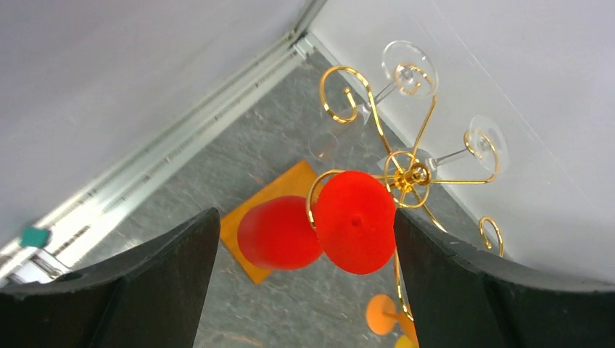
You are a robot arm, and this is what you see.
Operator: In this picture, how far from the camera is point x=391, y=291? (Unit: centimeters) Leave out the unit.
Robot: 64.0
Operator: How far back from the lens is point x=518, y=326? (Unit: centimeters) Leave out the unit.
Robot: 6.1
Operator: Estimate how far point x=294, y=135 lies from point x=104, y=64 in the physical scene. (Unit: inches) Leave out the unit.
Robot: 14.7
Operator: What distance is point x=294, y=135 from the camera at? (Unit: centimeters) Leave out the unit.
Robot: 62.6
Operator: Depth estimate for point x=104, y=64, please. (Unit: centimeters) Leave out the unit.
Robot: 28.7
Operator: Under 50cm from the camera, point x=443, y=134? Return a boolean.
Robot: False
